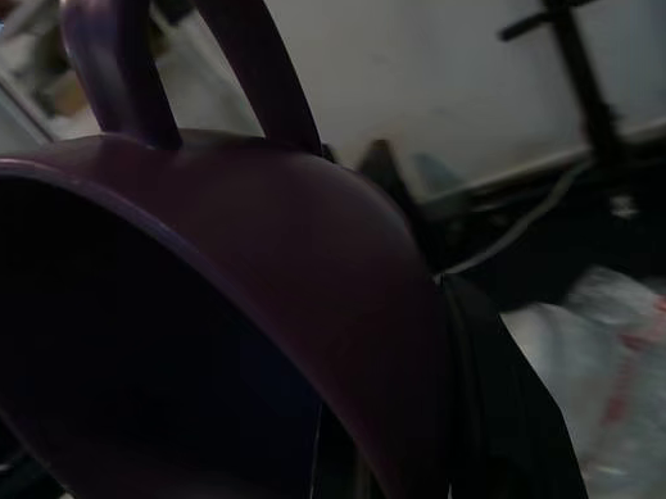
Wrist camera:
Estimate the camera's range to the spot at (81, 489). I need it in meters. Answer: approx. 0.121 m
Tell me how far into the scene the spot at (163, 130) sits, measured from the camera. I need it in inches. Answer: approx. 2.8 in
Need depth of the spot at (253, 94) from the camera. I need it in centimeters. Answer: approx. 9.6 cm
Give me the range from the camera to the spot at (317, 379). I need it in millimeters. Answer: approx. 58 mm
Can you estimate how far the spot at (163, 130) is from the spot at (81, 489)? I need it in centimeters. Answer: approx. 9.1 cm
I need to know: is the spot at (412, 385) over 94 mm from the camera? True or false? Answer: false
